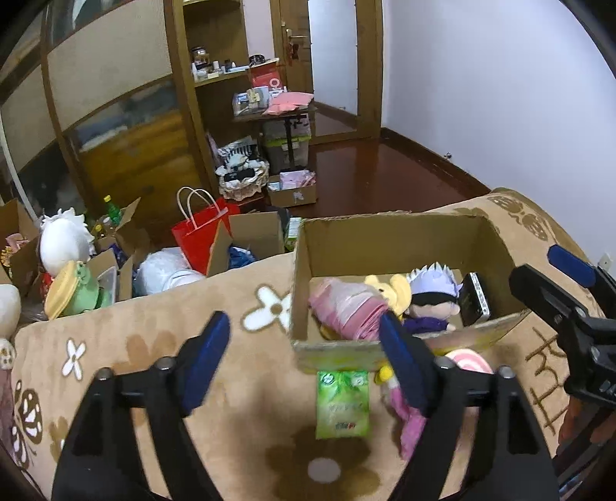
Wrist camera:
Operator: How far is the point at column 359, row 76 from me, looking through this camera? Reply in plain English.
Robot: The depth of the point at column 359, row 76 is 59.3 inches.
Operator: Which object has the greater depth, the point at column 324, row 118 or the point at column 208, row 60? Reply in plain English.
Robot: For the point at column 324, row 118 versus the point at column 208, row 60, the deeper object is the point at column 324, row 118.
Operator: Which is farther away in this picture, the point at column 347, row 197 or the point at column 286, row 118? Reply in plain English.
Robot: From the camera's viewpoint, the farther of the point at column 347, row 197 and the point at column 286, row 118 is the point at column 347, row 197.
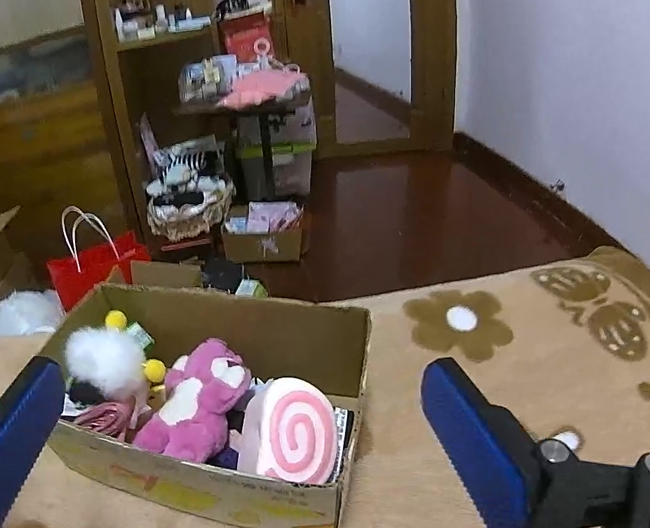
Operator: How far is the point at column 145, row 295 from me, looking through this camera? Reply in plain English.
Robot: The depth of the point at column 145, row 295 is 13.1 inches.
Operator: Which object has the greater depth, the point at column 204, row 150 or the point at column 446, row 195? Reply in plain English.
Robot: For the point at column 204, row 150 versus the point at column 446, row 195, the deeper object is the point at column 446, row 195.
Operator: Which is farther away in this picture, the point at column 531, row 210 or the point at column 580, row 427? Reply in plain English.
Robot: From the camera's viewpoint, the farther of the point at column 531, row 210 and the point at column 580, row 427 is the point at column 531, row 210.
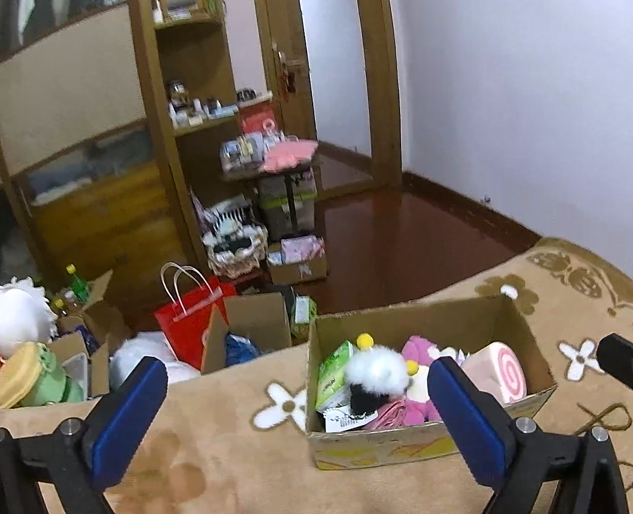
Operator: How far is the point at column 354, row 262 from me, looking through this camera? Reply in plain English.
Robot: The depth of the point at column 354, row 262 is 57.9 inches.
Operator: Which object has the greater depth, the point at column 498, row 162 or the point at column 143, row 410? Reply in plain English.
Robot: For the point at column 498, row 162 versus the point at column 143, row 410, the deeper object is the point at column 498, row 162.
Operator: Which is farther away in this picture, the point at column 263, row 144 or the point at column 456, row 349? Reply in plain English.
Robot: From the camera's viewpoint, the farther of the point at column 263, row 144 and the point at column 456, row 349 is the point at column 263, row 144.
